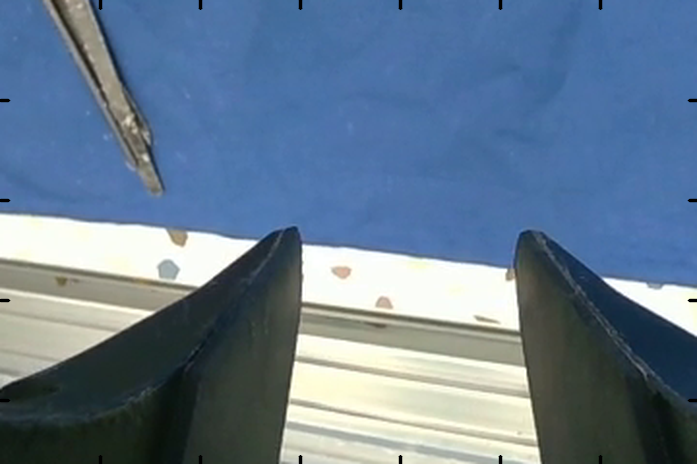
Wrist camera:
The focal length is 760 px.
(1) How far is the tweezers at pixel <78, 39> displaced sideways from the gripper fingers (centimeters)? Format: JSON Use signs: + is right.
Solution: {"right_cm": -13.9}
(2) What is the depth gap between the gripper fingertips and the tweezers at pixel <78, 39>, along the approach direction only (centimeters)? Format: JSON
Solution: {"estimate_cm": 15.9}
